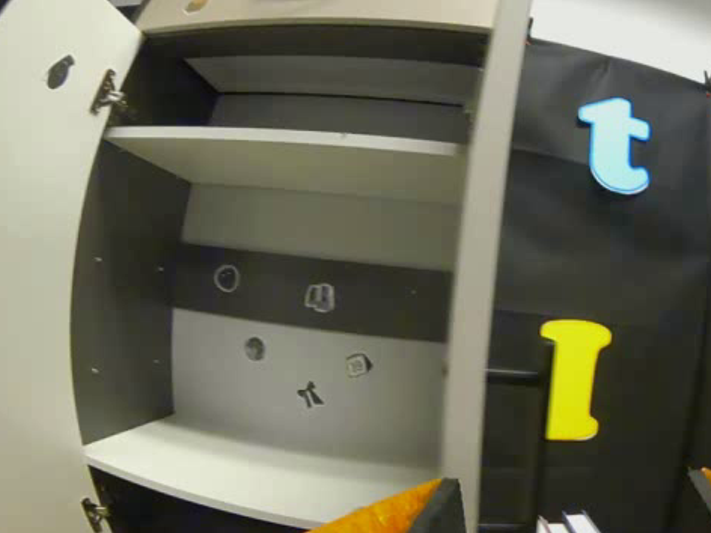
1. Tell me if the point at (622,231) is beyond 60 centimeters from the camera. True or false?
True.
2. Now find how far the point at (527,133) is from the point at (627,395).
77.1 centimeters.
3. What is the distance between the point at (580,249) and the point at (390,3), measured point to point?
79.5 centimeters.
